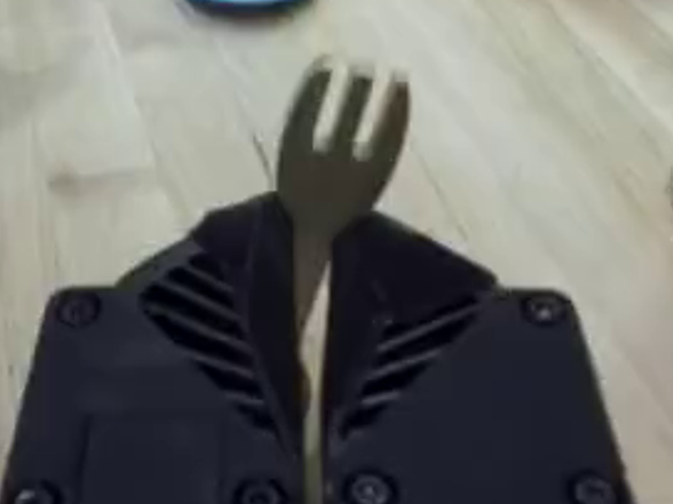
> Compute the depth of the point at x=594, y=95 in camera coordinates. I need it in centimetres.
I'd estimate 42.9 centimetres.
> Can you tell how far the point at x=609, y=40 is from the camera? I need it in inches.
I'd estimate 18.1 inches.
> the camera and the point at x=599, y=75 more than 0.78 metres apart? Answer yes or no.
No
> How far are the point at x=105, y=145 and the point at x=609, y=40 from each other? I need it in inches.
They're about 10.1 inches apart.
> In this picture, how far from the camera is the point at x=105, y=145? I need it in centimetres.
Roughly 38.8 centimetres from the viewpoint.
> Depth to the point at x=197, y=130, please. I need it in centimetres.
Roughly 39.7 centimetres from the viewpoint.
